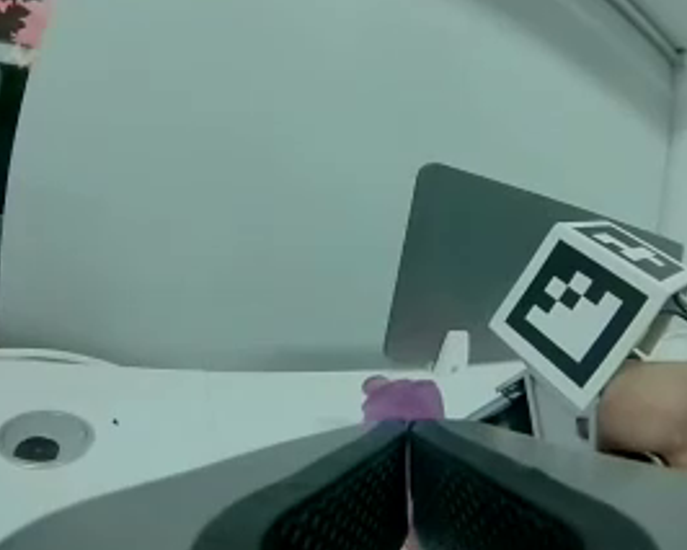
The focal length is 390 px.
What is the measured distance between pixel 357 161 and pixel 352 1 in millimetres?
290

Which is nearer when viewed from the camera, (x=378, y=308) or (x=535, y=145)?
(x=378, y=308)

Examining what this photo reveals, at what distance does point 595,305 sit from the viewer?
0.148m

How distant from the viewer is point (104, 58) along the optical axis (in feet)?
1.581

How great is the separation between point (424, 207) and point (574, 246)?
0.857ft

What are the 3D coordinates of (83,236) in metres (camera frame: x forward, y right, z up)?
(0.529, -0.381, 0.049)

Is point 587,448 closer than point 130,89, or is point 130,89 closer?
point 587,448

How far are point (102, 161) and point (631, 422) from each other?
64.7 cm

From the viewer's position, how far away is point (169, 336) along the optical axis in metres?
0.605

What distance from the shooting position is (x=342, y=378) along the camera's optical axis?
0.428 m

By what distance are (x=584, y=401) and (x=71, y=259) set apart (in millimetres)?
636

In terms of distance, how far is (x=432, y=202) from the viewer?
1.360 feet

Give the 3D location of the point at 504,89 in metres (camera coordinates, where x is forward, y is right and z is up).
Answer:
(0.745, 0.348, 0.407)

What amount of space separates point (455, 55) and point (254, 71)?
0.404 meters

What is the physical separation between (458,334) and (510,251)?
0.128 meters

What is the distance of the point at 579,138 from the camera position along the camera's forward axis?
864 mm

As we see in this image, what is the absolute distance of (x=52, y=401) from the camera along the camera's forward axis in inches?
10.65

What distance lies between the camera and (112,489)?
8.19 inches

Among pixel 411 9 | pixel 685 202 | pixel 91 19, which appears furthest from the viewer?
pixel 685 202

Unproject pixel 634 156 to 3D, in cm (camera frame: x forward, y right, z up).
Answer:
(97.8, 90.2, 36.0)

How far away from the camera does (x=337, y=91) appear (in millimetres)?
618

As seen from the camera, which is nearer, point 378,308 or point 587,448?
point 587,448

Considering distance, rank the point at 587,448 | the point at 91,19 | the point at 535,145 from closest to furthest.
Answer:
the point at 587,448
the point at 91,19
the point at 535,145
